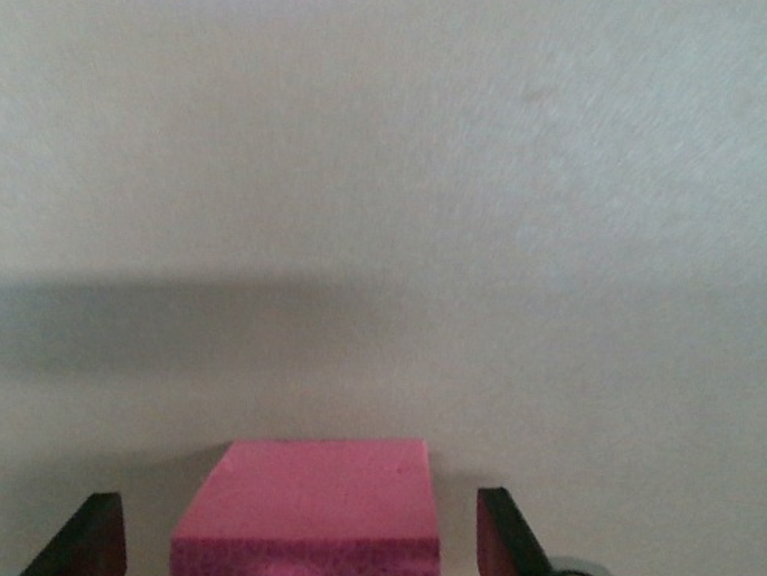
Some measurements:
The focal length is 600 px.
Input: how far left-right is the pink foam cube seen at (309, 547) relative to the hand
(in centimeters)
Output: 0.4 cm right.
